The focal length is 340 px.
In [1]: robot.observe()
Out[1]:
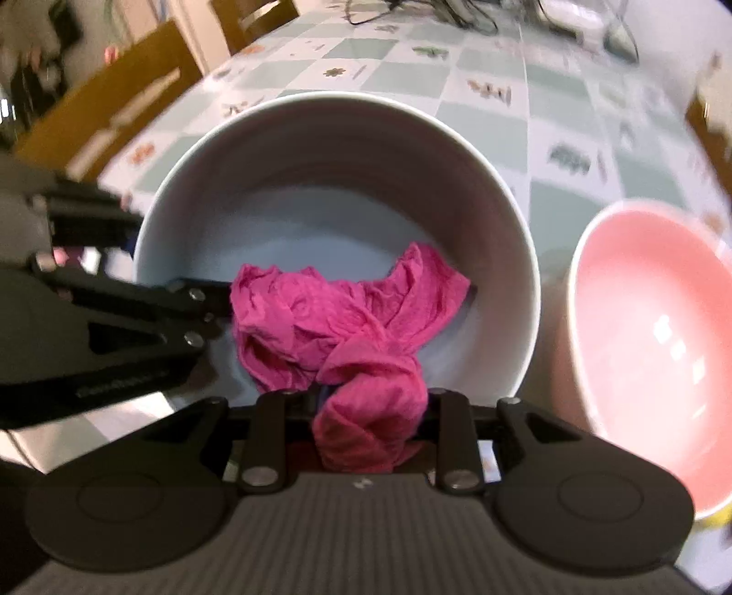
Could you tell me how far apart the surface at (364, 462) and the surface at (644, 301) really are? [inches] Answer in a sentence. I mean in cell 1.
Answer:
The real-world distance between the surface at (364, 462) and the surface at (644, 301) is approximately 7.8 in.
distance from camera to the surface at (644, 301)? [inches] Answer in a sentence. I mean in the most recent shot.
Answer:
The surface at (644, 301) appears at a camera distance of 6.3 in.
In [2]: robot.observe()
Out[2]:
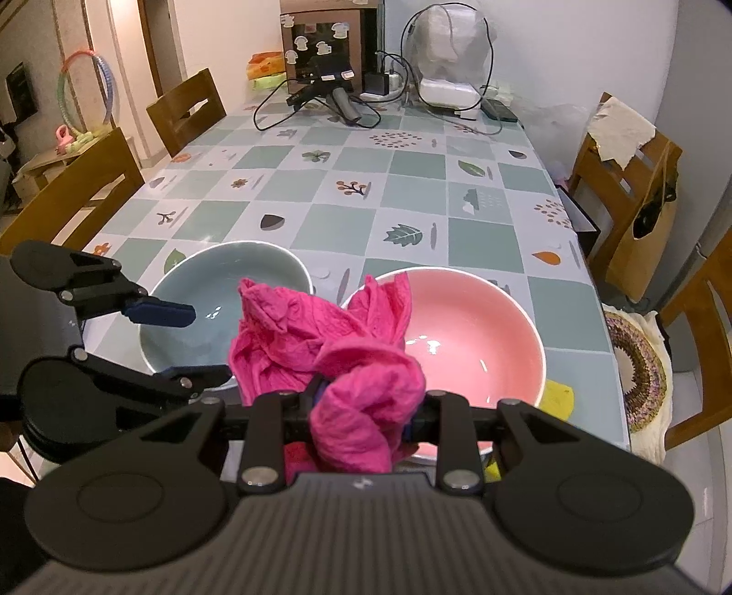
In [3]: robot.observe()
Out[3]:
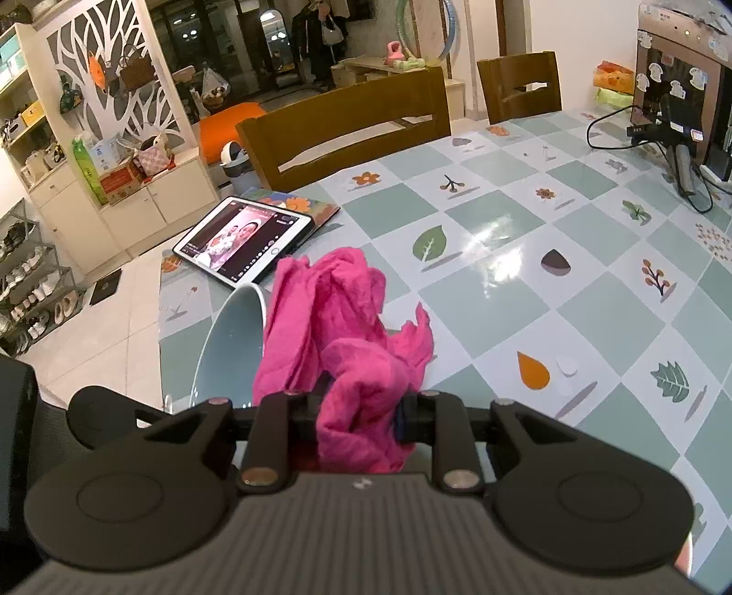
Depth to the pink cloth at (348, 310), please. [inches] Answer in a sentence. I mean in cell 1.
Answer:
The camera sees the pink cloth at (348, 310) at a depth of 5.5 in.
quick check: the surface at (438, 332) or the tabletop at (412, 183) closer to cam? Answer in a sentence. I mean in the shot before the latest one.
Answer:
Of the surface at (438, 332) and the tabletop at (412, 183), nearest the camera position is the surface at (438, 332).
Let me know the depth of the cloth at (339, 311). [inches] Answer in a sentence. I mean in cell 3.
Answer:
Measured from the camera, the cloth at (339, 311) is 5.4 in away.
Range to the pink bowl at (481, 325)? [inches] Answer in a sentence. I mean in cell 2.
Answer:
The pink bowl at (481, 325) lies at roughly 11.0 in from the camera.
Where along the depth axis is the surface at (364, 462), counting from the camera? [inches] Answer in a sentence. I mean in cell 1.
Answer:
The estimated depth of the surface at (364, 462) from the camera is 3.4 in.
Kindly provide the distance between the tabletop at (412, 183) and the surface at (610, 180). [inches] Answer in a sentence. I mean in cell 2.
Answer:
The distance from the tabletop at (412, 183) to the surface at (610, 180) is 31.2 in.
